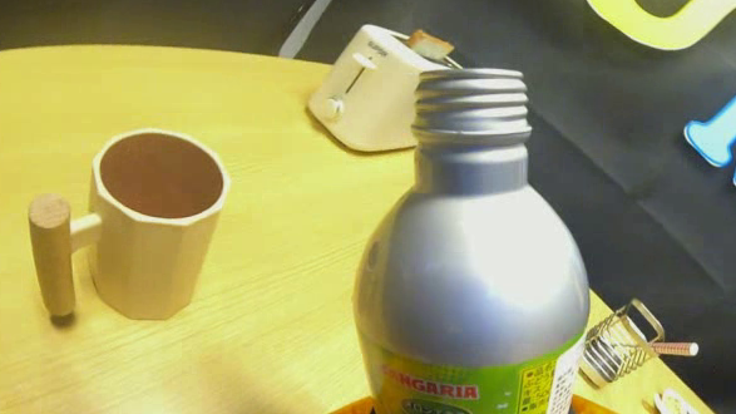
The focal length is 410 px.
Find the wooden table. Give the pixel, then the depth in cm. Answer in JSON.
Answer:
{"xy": [250, 361], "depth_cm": 26.5}

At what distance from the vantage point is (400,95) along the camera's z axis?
523 millimetres

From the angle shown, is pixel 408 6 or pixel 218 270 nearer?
pixel 218 270

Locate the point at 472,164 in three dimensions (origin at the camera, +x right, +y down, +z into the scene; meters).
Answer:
(0.022, -0.010, 0.085)

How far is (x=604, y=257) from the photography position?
67.3 centimetres

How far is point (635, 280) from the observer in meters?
0.639

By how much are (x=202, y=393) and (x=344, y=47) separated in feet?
3.302

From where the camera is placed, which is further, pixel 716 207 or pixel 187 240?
pixel 716 207

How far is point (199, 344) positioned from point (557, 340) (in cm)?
25.5

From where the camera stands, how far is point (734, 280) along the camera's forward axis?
0.518 meters

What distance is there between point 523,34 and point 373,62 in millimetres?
436

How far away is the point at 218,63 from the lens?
69.2cm

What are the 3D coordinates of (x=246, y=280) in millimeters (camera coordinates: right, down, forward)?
(-104, 67, 329)

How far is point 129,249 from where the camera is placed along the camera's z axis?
0.697 feet

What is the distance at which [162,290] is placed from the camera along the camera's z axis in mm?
243

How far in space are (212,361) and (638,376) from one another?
0.557 metres

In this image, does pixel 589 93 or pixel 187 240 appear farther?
pixel 589 93

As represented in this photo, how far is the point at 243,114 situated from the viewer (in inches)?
22.34
